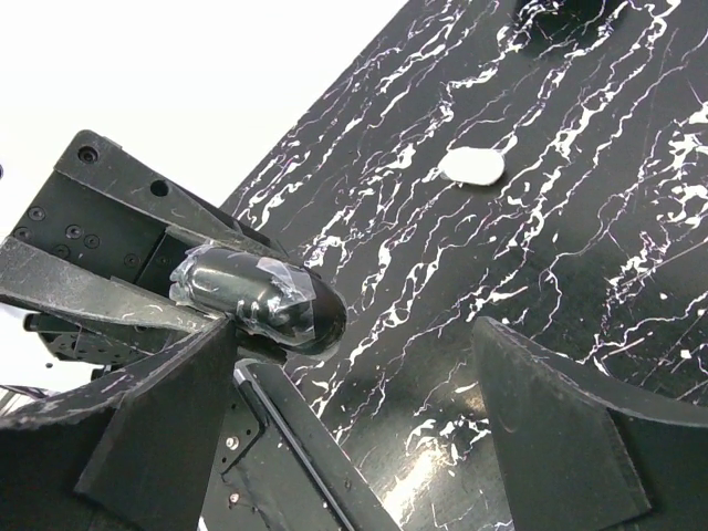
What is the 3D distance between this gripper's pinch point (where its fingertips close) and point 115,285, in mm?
97

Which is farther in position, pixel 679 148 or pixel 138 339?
pixel 679 148

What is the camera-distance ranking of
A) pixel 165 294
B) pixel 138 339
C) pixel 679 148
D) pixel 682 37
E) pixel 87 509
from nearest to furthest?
pixel 87 509, pixel 138 339, pixel 165 294, pixel 679 148, pixel 682 37

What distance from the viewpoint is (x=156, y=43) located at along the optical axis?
0.569 metres

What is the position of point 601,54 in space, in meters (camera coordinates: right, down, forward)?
(0.274, -0.243, 0.483)

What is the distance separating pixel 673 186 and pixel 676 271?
85 mm

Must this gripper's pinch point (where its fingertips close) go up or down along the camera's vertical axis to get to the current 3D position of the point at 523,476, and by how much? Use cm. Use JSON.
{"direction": "down", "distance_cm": 3.2}

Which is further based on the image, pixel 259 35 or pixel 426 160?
pixel 259 35

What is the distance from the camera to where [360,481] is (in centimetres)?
40.0

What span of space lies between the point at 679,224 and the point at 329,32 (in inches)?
22.67

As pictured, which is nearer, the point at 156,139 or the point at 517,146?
the point at 517,146

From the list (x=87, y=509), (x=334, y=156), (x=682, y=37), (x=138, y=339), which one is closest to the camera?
(x=87, y=509)

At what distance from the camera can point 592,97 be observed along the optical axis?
1.520 ft

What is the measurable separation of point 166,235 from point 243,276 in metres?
0.086

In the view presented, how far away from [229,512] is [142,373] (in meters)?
0.421

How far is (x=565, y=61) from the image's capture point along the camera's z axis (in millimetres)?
502

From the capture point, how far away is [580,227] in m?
0.407

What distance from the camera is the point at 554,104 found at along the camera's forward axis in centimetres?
48.2

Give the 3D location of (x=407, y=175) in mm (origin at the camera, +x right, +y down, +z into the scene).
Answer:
(61, -118, 538)

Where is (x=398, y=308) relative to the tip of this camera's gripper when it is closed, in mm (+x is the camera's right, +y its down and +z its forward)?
(45, 21, 311)

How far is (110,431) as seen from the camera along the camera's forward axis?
7.4 centimetres

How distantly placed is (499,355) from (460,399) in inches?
11.23

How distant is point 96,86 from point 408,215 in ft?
1.430

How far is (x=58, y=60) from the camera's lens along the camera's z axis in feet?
1.702

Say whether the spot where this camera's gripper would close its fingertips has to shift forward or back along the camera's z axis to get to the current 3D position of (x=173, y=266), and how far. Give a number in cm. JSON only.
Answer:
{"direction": "forward", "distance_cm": 5.7}

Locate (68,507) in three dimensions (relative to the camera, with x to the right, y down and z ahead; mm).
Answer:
(-44, 36, 66)

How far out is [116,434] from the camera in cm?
7.6
